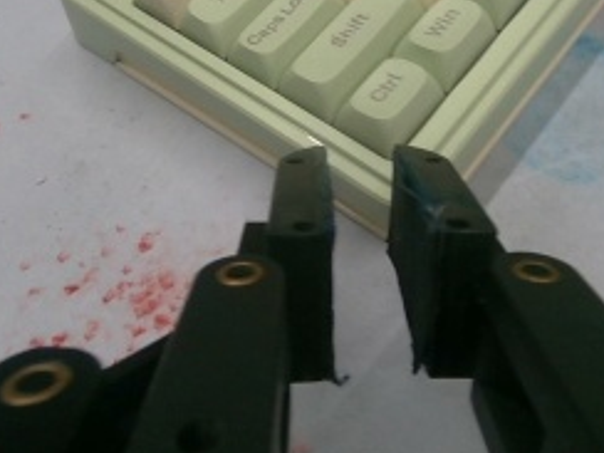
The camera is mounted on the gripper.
Prompt: Which one's nearer, the spot at (506, 105) or the spot at (300, 273)?
Response: spot at (300, 273)

Prompt: Which one's nearer, the spot at (451, 427) or the spot at (553, 53)?
Response: spot at (451, 427)

Prompt: How far back from the lens is the Ctrl key at pixel (389, 105), in inches? Leave out the unit.
Response: 4.9

Prompt: Estimate the distance from the camera to the spot at (491, 8). Use inches. Leave out the unit.
Response: 5.3

